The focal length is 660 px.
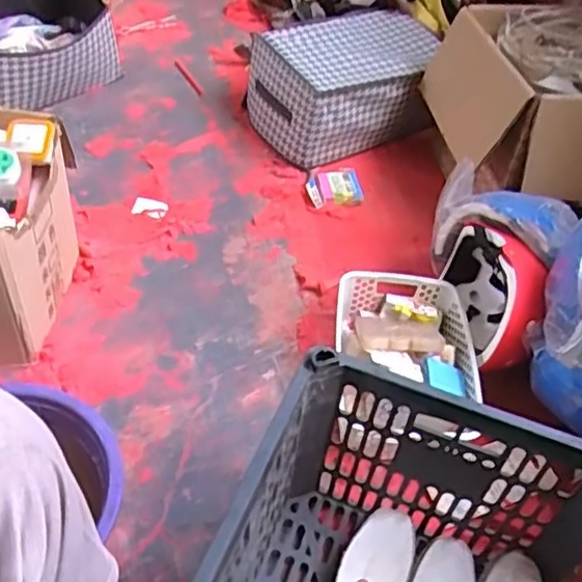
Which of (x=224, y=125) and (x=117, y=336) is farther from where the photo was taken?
(x=224, y=125)

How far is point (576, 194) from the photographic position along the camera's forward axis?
1.19 metres

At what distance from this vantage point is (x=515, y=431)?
659 millimetres

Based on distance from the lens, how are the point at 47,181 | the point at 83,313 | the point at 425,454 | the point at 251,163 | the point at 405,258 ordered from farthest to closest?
the point at 251,163
the point at 405,258
the point at 83,313
the point at 47,181
the point at 425,454

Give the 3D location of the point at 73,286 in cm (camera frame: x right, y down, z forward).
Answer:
(-36.4, -0.7, 109.5)

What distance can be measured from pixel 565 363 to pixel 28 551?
2.214ft

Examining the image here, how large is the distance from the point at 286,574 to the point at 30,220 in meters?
0.56

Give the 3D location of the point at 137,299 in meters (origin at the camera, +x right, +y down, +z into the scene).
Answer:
(-0.258, 0.014, 1.101)

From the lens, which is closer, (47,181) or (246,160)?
(47,181)

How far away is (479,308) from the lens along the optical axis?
1.11 metres

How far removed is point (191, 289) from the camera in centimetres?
113.1

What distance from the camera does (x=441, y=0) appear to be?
5.010ft

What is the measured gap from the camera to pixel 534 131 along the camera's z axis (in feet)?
3.57

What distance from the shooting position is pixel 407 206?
137.1cm

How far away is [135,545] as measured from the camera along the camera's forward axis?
2.632 ft

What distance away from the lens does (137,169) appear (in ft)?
4.46

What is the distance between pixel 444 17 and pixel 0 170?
1.12 m

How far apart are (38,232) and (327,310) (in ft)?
1.56

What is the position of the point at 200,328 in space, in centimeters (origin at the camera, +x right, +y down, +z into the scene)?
(-14.7, 6.1, 106.9)

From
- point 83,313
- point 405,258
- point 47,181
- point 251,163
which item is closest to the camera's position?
point 47,181

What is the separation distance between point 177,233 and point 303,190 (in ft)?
0.95

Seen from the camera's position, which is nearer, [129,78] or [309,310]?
[309,310]

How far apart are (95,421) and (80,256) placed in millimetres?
419
